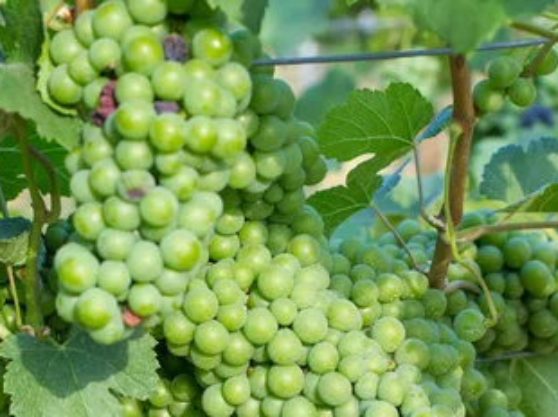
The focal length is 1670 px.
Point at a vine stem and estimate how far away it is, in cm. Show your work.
Location: (456, 168)
Opposite edges: (440, 288), (467, 58)
Span in the image = √((467 - 440)² + (288 - 58)²) = 232 px
True span ≈ 9.7 cm
Distance from the camera = focal length · true span / span in the image = 1670 · 9.7 / 232 = 69.8 cm
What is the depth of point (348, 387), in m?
0.64
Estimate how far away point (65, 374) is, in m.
0.65
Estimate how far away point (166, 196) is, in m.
0.56
